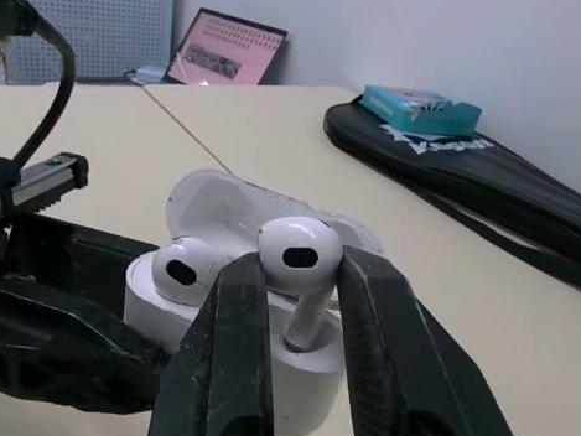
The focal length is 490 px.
- Could you figure out which of the point at [231, 182] and the point at [248, 287] is farther away?
- the point at [231, 182]
- Taking depth into account, what's the distance between the white earbud at pixel [300, 249] and the point at [98, 233]?
- roughly 7.3 cm
- delta depth the point at [349, 117] vs the white earbud at pixel [300, 249]?
- roughly 57.2 cm
